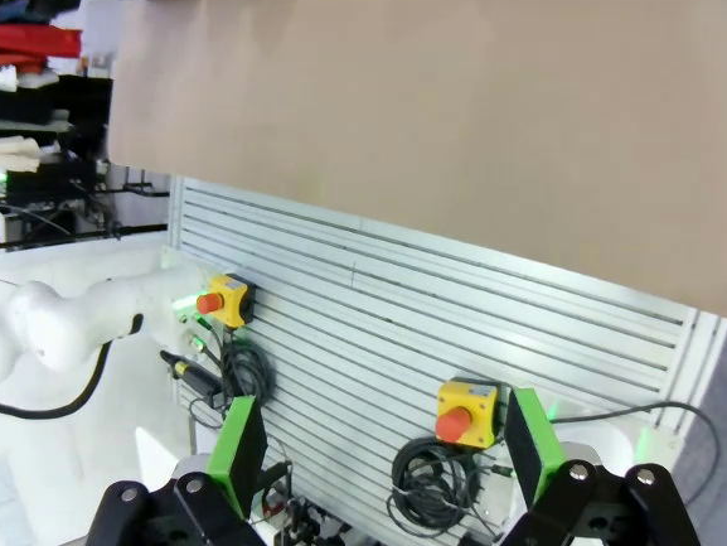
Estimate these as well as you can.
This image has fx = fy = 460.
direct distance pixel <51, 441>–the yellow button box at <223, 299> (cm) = 72
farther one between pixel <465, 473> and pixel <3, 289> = pixel <3, 289>
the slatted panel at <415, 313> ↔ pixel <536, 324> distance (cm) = 18
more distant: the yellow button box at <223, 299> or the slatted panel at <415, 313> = yellow button box
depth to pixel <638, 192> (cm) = 35
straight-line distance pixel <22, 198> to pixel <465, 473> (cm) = 298
